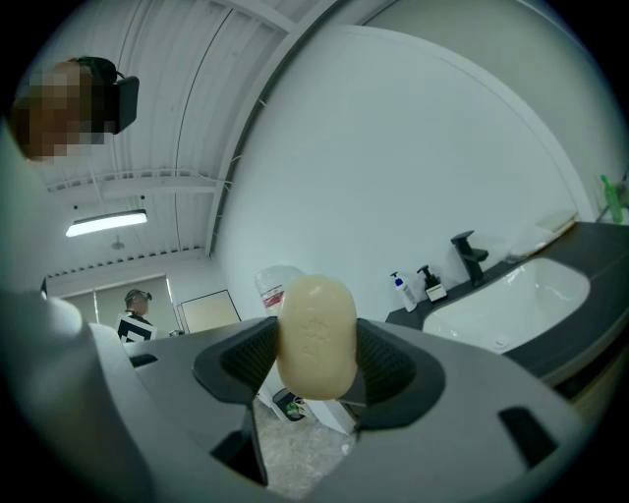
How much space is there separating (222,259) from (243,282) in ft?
3.042

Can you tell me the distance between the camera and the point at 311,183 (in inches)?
33.47

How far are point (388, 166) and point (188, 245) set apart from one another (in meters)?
3.571

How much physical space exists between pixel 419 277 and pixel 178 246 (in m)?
3.701

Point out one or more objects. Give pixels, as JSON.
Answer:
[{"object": "white sink basin", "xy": [510, 296]}, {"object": "black faucet", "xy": [465, 250]}]

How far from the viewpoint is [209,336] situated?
5.7cm

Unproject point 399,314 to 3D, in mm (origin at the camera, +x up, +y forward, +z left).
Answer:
(-280, 543, -359)

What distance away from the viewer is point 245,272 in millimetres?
1754

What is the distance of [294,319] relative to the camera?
0.299 ft

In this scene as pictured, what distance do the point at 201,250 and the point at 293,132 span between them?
319.4 cm

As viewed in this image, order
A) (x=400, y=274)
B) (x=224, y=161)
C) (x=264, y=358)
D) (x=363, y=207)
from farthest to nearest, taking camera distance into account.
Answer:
(x=224, y=161) > (x=363, y=207) > (x=400, y=274) > (x=264, y=358)

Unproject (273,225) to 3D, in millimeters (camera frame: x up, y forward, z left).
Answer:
(189, 1177, 333)

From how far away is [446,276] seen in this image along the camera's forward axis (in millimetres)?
458

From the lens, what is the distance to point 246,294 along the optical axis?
6.188 feet

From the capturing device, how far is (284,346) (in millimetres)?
89

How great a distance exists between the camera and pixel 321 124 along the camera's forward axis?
2.369ft

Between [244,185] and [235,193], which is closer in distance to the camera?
[244,185]

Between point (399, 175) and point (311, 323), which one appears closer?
point (311, 323)
